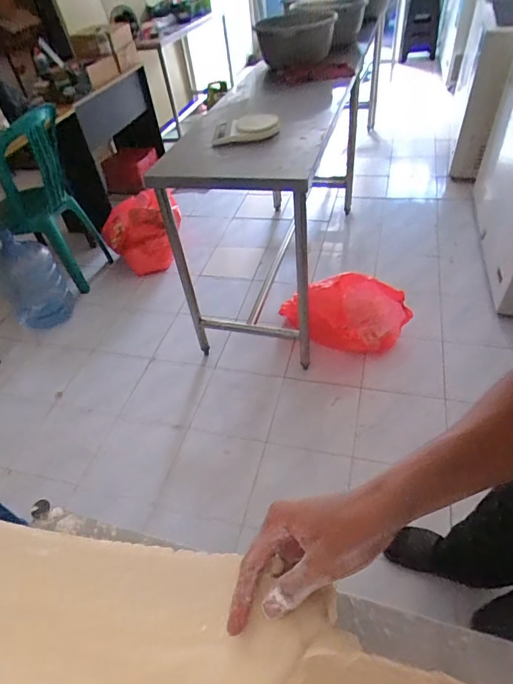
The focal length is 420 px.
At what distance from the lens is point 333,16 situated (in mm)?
2082

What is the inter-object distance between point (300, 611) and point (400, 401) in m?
1.363

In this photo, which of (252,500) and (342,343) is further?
(342,343)

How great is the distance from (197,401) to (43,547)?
1.177m

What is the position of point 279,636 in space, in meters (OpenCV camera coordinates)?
(0.018, 0.222, 0.315)

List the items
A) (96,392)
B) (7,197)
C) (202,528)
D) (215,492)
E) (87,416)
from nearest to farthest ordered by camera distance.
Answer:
(202,528) < (215,492) < (87,416) < (96,392) < (7,197)

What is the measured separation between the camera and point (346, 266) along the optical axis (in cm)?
283.8

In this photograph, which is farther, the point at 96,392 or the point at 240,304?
the point at 240,304

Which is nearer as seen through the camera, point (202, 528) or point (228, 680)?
point (228, 680)

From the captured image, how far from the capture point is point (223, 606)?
1.093ft

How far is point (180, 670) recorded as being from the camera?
32.8cm

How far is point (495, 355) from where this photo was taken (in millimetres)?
1692

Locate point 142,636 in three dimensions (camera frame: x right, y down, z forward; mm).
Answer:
(-96, 249, 353)

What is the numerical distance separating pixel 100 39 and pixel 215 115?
905mm

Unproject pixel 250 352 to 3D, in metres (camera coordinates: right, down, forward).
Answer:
(-0.024, 0.043, 1.662)

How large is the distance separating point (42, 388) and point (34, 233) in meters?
0.914

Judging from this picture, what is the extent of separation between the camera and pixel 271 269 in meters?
2.205

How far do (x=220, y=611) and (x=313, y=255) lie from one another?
8.138 feet

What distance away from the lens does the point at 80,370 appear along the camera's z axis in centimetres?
181.3

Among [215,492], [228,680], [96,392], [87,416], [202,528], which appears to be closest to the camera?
[228,680]

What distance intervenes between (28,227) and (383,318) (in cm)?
183.8

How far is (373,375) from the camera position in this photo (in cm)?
166.9

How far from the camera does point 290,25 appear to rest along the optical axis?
1.827 m
